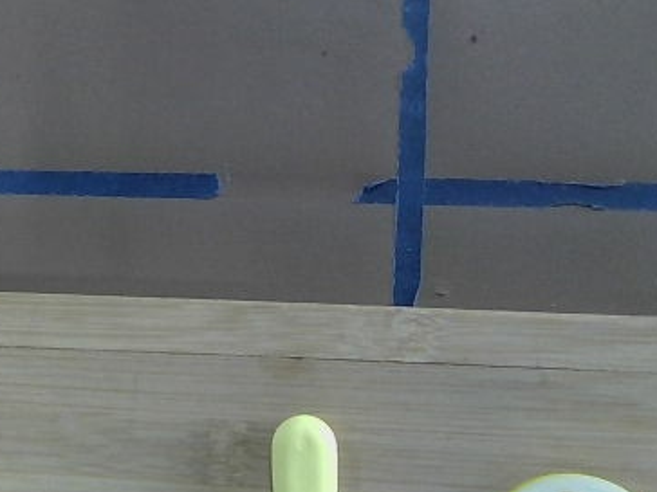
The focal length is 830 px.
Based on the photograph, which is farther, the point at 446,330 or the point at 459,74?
the point at 459,74

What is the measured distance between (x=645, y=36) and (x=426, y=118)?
0.081 metres

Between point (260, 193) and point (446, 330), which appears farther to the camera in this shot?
point (260, 193)

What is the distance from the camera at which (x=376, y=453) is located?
0.961ft

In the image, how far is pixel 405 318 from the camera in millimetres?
296

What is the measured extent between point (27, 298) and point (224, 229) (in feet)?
0.259

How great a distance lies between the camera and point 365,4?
0.319m

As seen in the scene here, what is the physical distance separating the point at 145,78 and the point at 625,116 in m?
0.179

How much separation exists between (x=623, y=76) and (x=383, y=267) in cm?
10.9

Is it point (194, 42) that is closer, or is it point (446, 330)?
point (446, 330)

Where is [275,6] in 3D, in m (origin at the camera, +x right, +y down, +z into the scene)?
(-0.021, -0.093, 0.322)

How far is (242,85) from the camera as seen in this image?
1.052 ft

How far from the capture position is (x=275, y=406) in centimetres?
29.6

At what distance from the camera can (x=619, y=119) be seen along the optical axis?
31.1 cm

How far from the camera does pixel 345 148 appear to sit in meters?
0.317

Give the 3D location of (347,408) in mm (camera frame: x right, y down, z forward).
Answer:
(6, 57, 295)

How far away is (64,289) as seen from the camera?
1.052ft

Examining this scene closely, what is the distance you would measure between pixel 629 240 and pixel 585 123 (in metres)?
0.044

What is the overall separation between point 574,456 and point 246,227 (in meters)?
0.139

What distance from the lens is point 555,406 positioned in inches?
11.46

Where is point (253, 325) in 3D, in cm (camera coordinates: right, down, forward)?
(-2.7, 2.9, 29.9)
